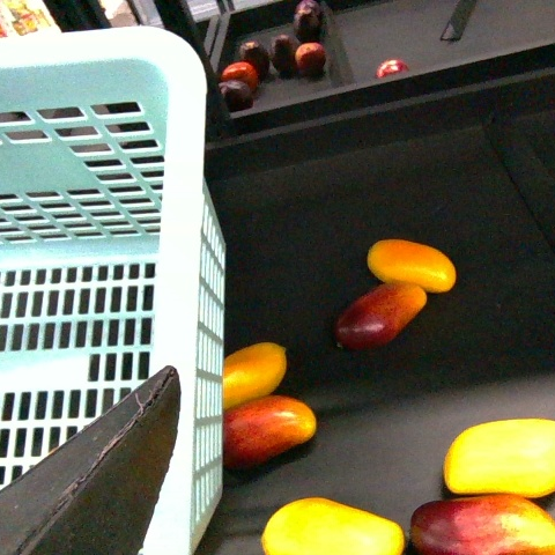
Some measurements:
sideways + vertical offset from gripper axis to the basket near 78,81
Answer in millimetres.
left by 135 mm, then up by 43 mm
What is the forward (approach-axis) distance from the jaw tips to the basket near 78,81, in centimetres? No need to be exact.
17 cm
